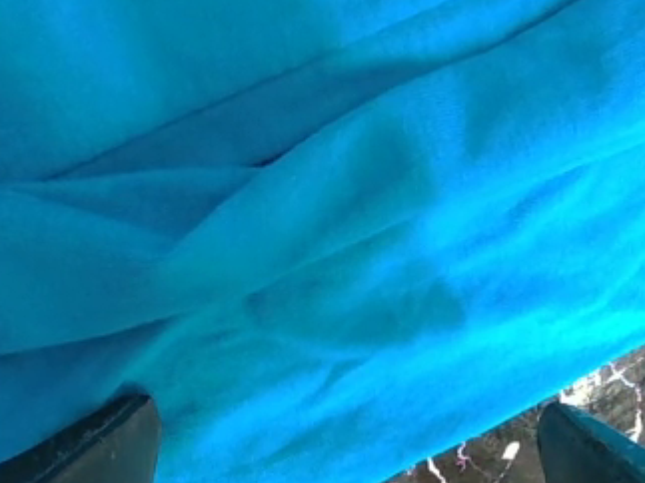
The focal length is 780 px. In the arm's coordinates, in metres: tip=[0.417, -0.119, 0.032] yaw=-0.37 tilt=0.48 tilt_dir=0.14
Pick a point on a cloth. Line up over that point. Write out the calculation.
Cloth: pixel (328, 140)
Going straight down, the gripper lands at: (322, 379)
Gap right in the image ~ -0.002 m
Gap up in the image ~ 0.056 m
Image right, in the arm's axes = (cos(yaw), sin(yaw)) = (cos(-0.37), sin(-0.37)) = (0.932, -0.362)
Image up, in the arm's axes = (-sin(yaw), cos(yaw)) = (0.362, 0.932)
Move = gap right * image right + gap up * image up = -0.002 * (0.932, -0.362) + 0.056 * (0.362, 0.932) = (0.018, 0.053) m
New position = tip + move = (0.417, -0.119) + (0.018, 0.053) = (0.435, -0.066) m
Distance to move = sqrt(0.018**2 + 0.053**2) = 0.056 m
Lined up to begin with (within 0.02 m)? 0.056 >= 0.02, so no
